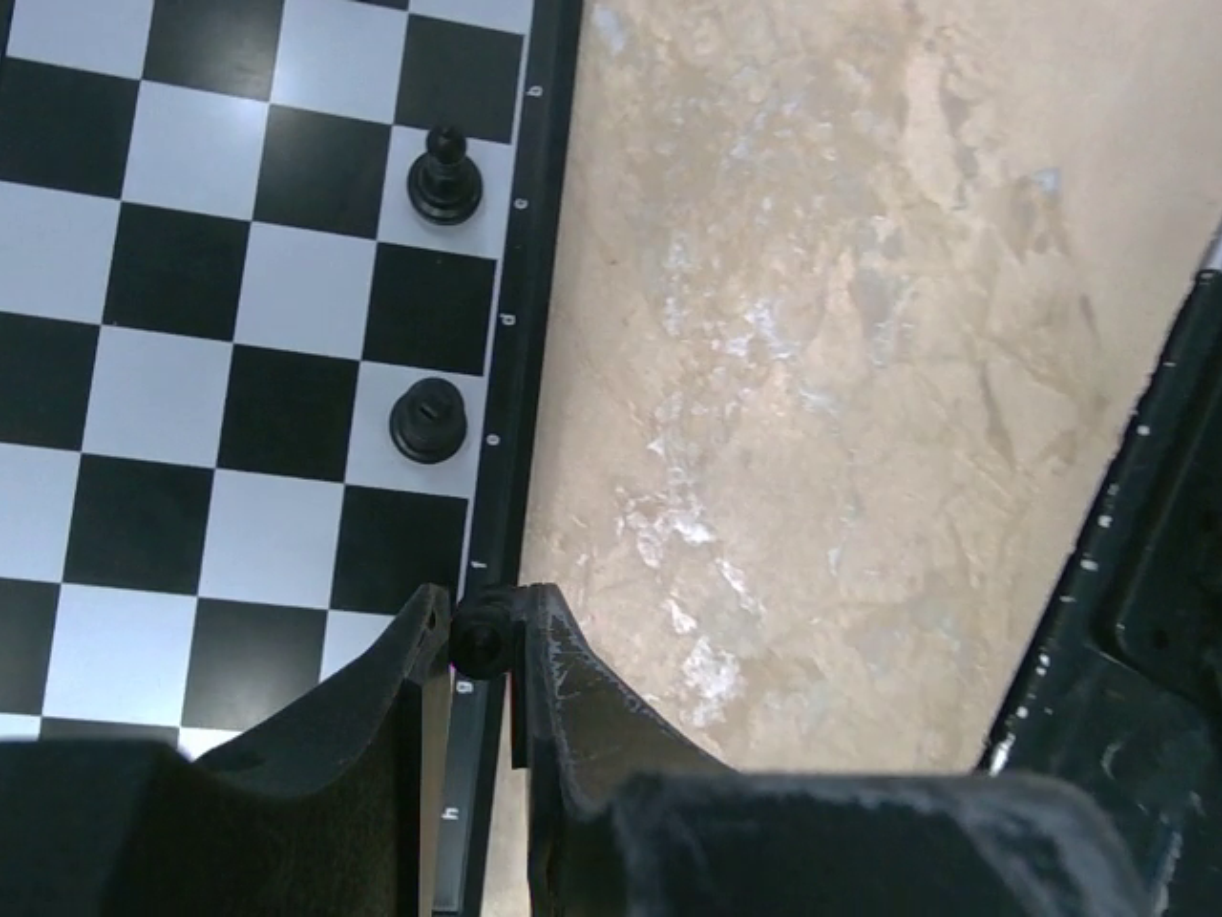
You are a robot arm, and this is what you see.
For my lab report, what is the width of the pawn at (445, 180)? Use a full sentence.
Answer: The real-world width of the pawn at (445, 180) is close to 1.8 centimetres.
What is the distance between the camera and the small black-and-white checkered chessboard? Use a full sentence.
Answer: The camera is separated from the small black-and-white checkered chessboard by 19.9 centimetres.
